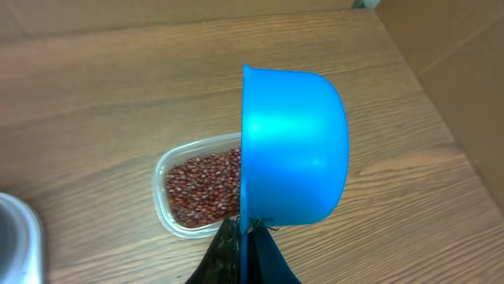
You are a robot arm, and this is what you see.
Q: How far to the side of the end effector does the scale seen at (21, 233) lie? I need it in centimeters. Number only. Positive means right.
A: -26.0
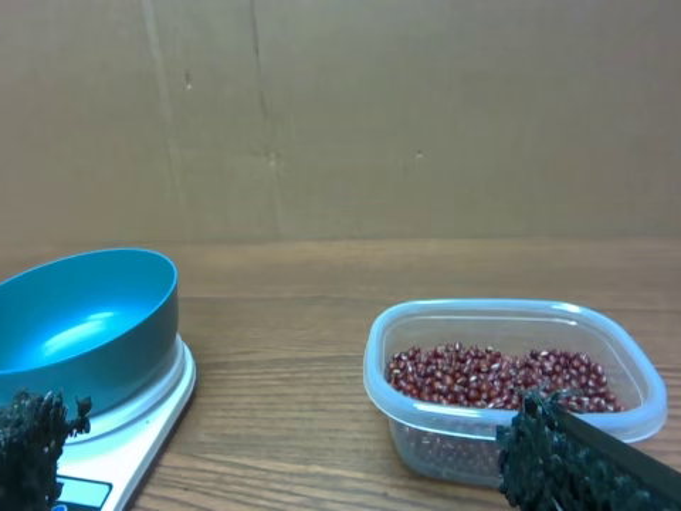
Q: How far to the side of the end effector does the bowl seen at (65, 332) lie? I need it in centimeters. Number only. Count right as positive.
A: -20.2
